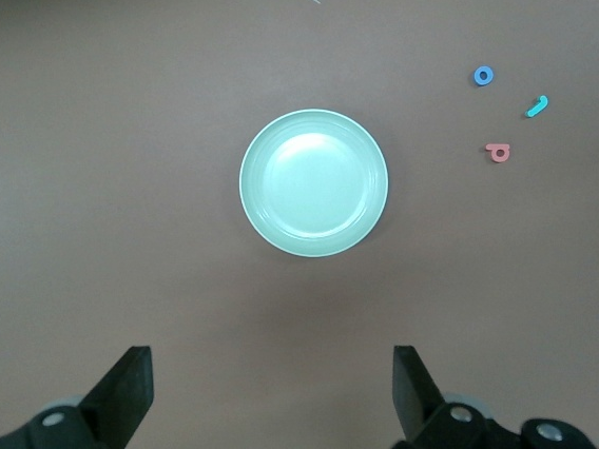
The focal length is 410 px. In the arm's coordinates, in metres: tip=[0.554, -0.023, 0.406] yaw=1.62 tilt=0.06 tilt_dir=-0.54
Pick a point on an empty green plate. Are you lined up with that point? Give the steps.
Empty green plate: at (313, 181)
Going straight down, the gripper lands at: (302, 205)
Gap right in the picture ≈ 0.016 m
Gap up in the picture ≈ 0.032 m
Picture right, in the arm's axes = (cos(yaw), sin(yaw)) = (cos(1.62), sin(1.62)) = (-0.049, 0.999)
Picture up, in the arm's axes = (-sin(yaw), cos(yaw)) = (-0.999, -0.049)
Move = gap right · picture right + gap up · picture up = 0.016 · (-0.049, 0.999) + 0.032 · (-0.999, -0.049) = (-0.033, 0.014) m
Goal = tip + move = (0.554, -0.023) + (-0.033, 0.014) = (0.521, -0.009) m
Length of the move = √((-0.033)² + 0.014²) = 0.036 m
Lined up (within 0.02 m)? 0.036 ≥ 0.02, so no
